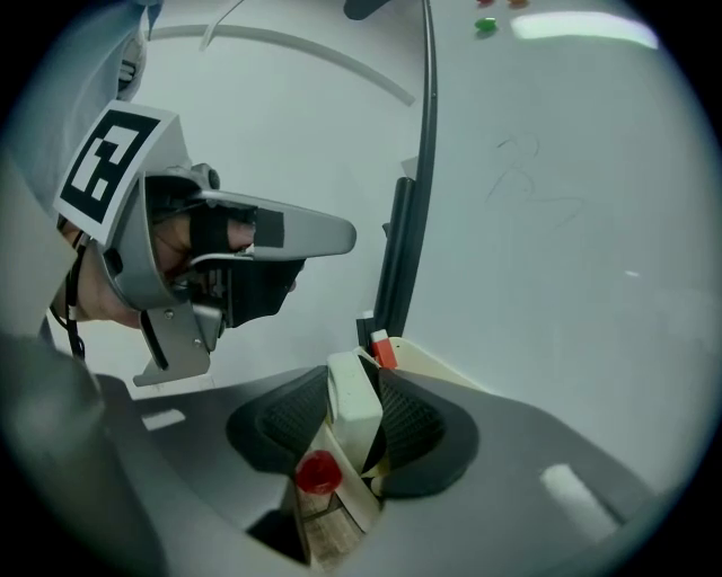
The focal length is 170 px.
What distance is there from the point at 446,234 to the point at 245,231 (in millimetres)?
148

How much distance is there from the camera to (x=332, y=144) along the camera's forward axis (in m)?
0.65

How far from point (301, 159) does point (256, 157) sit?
0.618 ft

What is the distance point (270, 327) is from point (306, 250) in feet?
2.42

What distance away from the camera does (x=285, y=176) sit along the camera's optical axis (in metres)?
0.60

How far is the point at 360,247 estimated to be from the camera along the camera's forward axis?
84.4cm

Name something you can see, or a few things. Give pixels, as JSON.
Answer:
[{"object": "red marker cap", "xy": [319, 473]}, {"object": "white eraser", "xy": [352, 411]}, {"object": "cream whiteboard box", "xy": [438, 362]}]

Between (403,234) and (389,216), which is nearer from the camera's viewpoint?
(403,234)

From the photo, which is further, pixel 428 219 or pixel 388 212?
pixel 388 212

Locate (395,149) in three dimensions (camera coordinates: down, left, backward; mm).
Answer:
(-783, -198, -814)

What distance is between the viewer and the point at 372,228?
2.809 ft

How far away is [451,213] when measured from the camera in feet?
0.42

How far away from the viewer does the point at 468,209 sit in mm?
117

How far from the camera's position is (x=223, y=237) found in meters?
0.08

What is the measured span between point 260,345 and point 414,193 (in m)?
0.83

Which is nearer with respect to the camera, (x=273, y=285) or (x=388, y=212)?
(x=273, y=285)

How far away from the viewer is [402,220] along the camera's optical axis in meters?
0.16

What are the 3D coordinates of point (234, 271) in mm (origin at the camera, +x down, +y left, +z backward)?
(-11, 94, -110)
